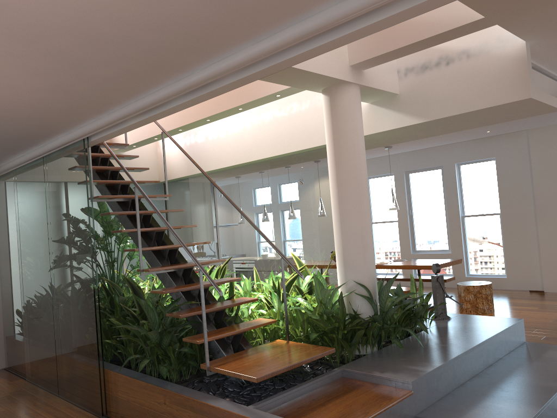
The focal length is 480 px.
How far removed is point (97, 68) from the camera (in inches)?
100

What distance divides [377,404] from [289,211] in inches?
122

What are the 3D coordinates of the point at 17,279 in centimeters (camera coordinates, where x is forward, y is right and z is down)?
(541, -293, 79)

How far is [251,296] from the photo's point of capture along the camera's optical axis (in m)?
5.00

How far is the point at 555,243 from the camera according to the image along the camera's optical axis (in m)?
7.78

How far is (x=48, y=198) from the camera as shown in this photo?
4.56 m

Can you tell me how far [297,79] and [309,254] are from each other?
2.37m

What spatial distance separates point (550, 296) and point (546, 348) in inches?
143

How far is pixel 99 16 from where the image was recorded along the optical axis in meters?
1.95

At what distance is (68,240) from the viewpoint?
4259 mm

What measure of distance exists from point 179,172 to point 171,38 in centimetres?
498

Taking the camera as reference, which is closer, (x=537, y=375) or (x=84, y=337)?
(x=537, y=375)

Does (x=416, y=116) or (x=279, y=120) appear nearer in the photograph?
(x=416, y=116)

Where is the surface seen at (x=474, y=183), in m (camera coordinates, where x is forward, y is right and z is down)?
(8.92, 3.63, -0.47)

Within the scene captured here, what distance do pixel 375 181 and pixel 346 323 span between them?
6.78 meters

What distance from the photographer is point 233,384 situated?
333cm

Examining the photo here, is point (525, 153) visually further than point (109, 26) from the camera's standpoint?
Yes

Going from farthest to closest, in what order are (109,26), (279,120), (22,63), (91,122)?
(279,120) → (91,122) → (22,63) → (109,26)

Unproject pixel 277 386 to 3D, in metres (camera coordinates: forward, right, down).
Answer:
(3.28, -0.01, 1.21)

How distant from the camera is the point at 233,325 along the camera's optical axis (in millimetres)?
3798

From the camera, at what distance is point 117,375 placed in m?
3.84

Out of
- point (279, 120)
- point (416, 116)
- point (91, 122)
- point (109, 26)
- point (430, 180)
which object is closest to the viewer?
point (109, 26)

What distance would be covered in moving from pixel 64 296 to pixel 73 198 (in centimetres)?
92
